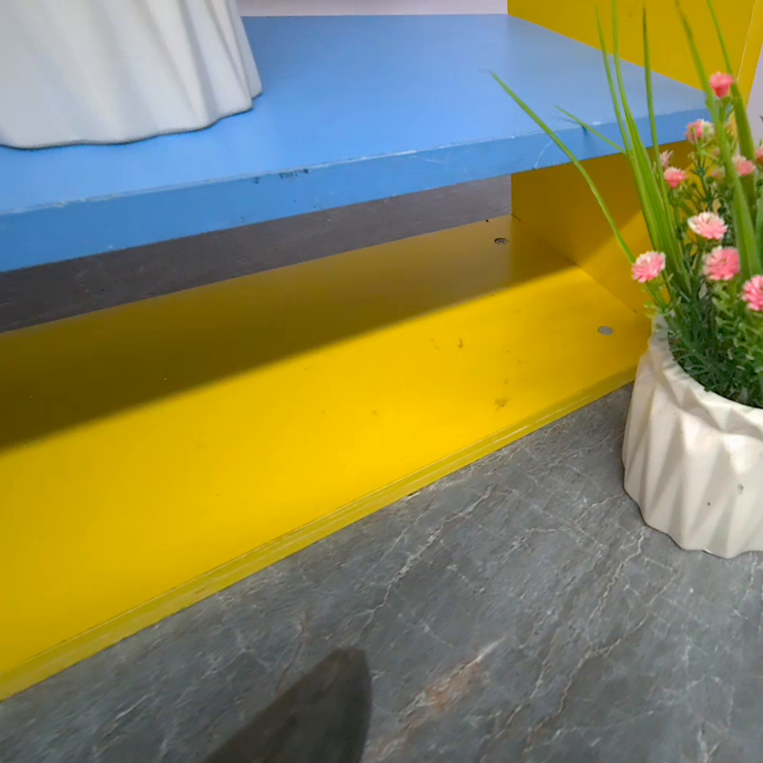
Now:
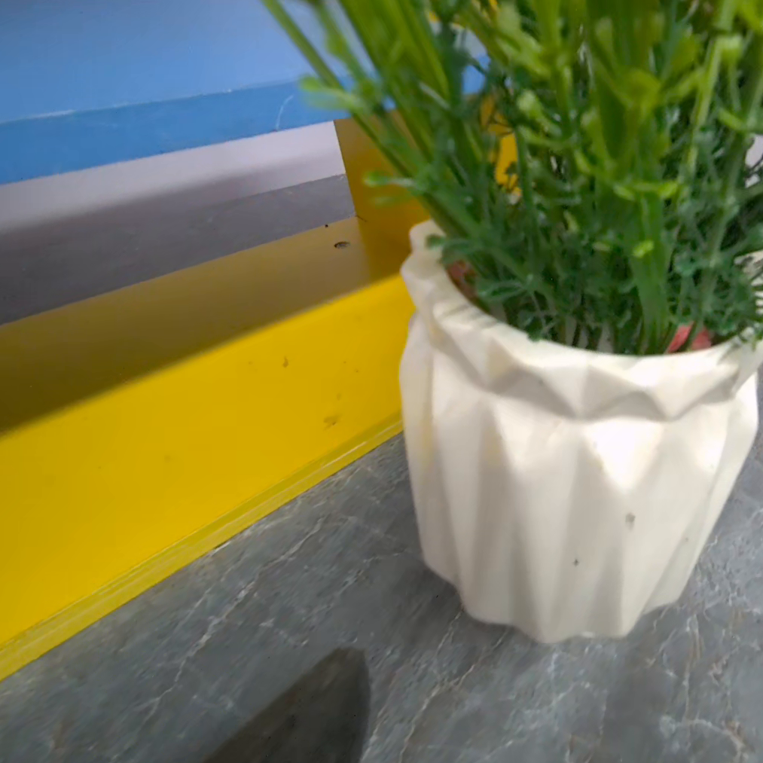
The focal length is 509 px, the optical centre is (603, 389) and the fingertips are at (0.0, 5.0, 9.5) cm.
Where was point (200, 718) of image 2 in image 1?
[405, 634]
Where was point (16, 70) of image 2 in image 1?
[353, 106]
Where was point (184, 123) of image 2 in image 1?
[478, 162]
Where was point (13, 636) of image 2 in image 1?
[274, 537]
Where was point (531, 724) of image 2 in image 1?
[668, 701]
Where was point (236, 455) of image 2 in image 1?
[426, 420]
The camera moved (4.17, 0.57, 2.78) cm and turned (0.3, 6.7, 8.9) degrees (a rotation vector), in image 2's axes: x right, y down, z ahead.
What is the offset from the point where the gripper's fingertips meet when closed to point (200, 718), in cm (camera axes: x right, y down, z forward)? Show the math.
In image 1: (405, 634)
Lens distortion: small
Corrected for the turn = (405, 634) rotated by (-0.3, -6.7, -8.9) degrees = (376, 684)
Parallax in x = 376 - 200 = 176 px
Pixels from centre = 376 - 603 = -227 px
Depth = (focal length * move right - pixels from centre * move ahead) / parallax = (509 * 4.17 - (-227) * 2.78) / 176 = (2122.53 - (-631.06)) / 176 = 2753.59 / 176 = 15.6 cm
Right of the camera: about -12.4 cm
Down from the camera: about 9.5 cm
Offset = (right, down, depth) - fingertips = (-12.4, 9.5, 15.6) - (0.0, 5.0, 9.5) = (-12.4, 4.5, 6.1) cm
Would the fingertips close on that exact spot? no
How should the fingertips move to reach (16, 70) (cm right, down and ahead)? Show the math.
In image 1: (353, 106)
Lens distortion: small
Corrected for the turn = (353, 106) rotated by (-0.3, -6.7, -8.9) degrees = (230, 139)
Parallax in x = 230 - 16 = 214 px
Pixels from centre = 230 - 603 = -373 px
Depth = (focal length * move right - pixels from centre * move ahead) / parallax = (509 * 4.17 - (-373) * 2.78) / 214 = (2122.53 - (-1036.94)) / 214 = 3159.47 / 214 = 14.8 cm
Right of the camera: about -17.2 cm
Down from the camera: about -8.7 cm
Offset = (right, down, depth) - fingertips = (-17.2, -8.7, 14.8) - (0.0, 5.0, 9.5) = (-17.2, -13.7, 5.3) cm
Would the fingertips close on that exact spot? no
